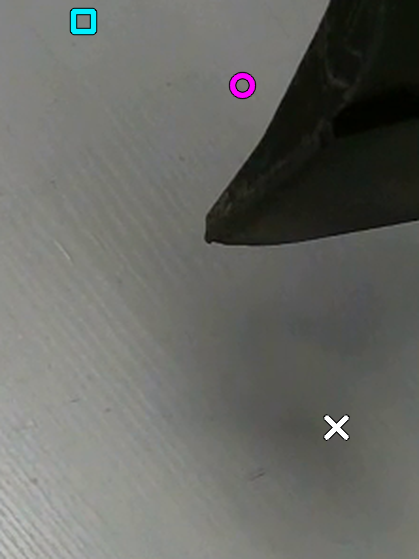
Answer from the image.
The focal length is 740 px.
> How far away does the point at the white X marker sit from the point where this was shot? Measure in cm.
26.9 centimeters.
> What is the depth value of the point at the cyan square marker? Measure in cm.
27.6 centimeters.
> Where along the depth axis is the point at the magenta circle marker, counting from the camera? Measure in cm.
28.4 centimeters.
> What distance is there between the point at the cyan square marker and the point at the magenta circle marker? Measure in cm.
6.1 centimeters.
